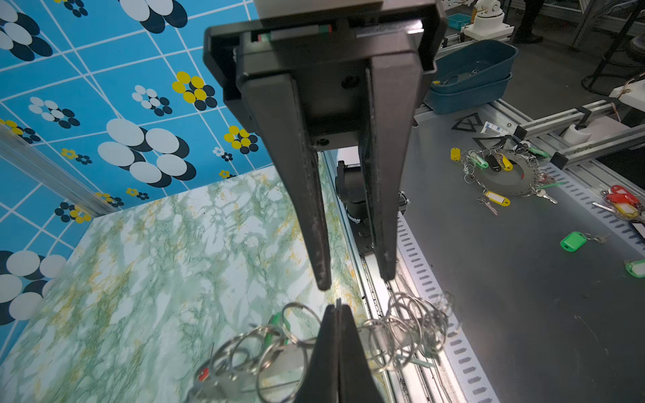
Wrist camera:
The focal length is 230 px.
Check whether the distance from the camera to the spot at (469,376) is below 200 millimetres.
Nope.
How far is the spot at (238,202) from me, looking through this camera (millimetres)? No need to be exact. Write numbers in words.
Six hundred seventy-three millimetres.
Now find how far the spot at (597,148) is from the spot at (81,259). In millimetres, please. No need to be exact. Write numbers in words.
One thousand three hundred sixty-eight millimetres.
